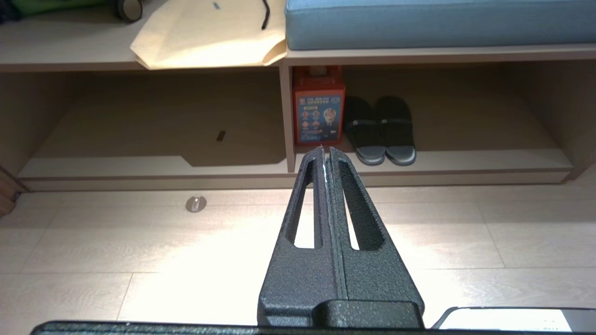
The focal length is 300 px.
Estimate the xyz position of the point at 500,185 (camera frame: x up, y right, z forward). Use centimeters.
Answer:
(-4.2, 59.6, 89.2)

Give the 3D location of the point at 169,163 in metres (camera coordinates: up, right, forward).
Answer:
(0.023, -0.378, 0.892)

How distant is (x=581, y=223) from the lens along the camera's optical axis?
0.812 metres

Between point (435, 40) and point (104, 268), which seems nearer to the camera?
point (435, 40)

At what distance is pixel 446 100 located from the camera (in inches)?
40.31

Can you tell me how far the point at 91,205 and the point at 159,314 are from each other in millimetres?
418

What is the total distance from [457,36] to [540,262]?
23.41 inches

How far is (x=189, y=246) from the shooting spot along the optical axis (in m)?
0.803

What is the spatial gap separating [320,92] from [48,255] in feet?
2.747

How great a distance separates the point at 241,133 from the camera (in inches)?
37.73

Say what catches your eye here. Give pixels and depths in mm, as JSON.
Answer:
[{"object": "pale floor", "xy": [139, 261], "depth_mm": 782}]

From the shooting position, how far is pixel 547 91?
0.926 meters

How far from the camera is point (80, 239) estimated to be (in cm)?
82.7

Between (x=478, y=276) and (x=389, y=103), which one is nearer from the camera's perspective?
(x=478, y=276)

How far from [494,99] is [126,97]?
127.5 centimetres

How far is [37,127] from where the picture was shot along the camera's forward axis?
0.946 metres

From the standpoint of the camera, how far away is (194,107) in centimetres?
103.9

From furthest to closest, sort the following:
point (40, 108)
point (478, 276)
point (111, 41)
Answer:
point (40, 108) > point (478, 276) > point (111, 41)
